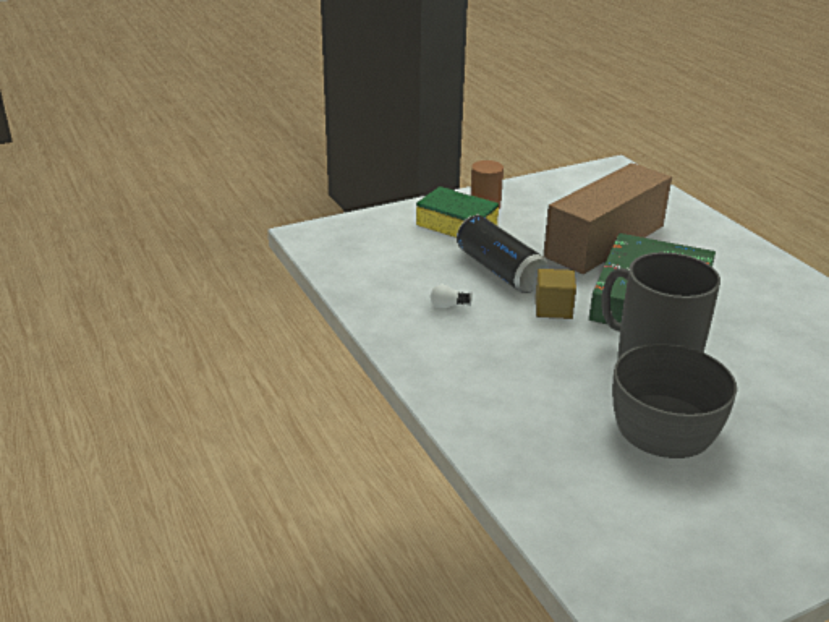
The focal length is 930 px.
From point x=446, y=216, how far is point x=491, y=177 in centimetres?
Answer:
10
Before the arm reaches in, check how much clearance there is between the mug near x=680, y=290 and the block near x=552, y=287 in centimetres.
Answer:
5
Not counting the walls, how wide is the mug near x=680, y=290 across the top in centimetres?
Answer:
9
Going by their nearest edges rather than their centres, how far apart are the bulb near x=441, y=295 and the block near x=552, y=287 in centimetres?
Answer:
8
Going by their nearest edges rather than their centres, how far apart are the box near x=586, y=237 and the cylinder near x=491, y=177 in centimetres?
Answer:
13
